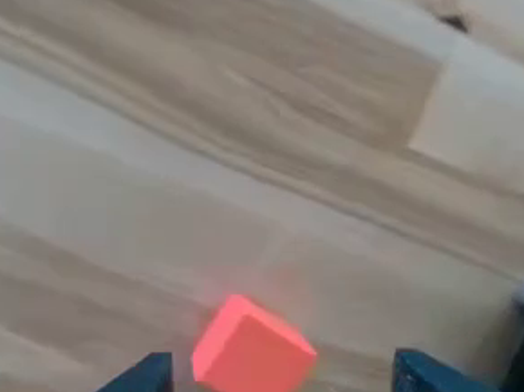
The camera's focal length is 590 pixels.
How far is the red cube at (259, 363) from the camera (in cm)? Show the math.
Actual size ≈ 3.8 cm
Edge pixels: (205, 329), (299, 388)
Size in pixels = √((299 - 205)² + (388 - 329)²) = 111 px
Depth = focal length × actual size / size in pixels = 590 × 3.8 / 111 = 20.2 cm
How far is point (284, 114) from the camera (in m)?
0.218
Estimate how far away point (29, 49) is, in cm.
20.2
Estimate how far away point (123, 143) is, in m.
0.212
